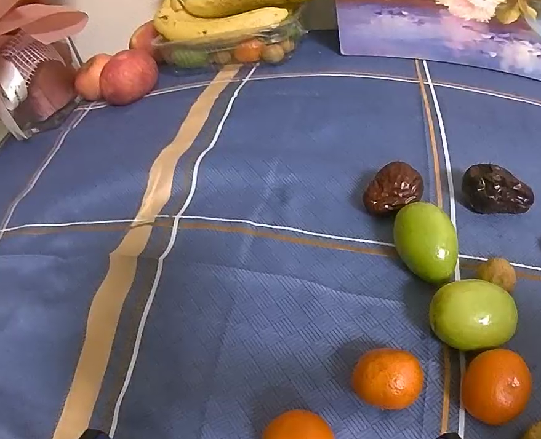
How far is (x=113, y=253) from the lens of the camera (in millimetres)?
275

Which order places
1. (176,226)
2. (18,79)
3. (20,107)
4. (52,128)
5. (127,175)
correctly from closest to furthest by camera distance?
(176,226) < (127,175) < (18,79) < (20,107) < (52,128)

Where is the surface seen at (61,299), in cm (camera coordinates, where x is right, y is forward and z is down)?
(-16.2, 25.7, 5.3)

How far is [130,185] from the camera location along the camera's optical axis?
32.6 cm

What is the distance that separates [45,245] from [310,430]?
282mm

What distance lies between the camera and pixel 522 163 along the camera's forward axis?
26.7cm

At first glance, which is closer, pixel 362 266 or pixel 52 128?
pixel 362 266

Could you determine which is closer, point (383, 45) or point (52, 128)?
point (383, 45)

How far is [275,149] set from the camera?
0.32 metres

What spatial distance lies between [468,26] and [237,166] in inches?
12.65

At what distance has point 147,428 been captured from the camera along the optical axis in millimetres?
182

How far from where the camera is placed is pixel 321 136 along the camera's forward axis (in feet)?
1.04

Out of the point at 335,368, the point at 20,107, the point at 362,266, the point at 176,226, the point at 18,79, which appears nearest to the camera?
the point at 335,368

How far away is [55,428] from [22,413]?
0.04 m

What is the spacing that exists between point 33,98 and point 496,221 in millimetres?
543

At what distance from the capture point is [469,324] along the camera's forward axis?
16.3cm

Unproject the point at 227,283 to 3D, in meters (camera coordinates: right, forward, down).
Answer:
(-0.027, 0.237, 0.040)

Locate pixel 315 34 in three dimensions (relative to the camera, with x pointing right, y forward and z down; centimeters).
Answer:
(6.1, 49.2, -26.9)

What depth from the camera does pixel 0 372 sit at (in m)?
0.22

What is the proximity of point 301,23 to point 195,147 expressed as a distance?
22.2 cm

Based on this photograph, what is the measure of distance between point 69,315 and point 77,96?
384 mm

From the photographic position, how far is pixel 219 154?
325 mm

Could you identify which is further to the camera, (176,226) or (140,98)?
(140,98)
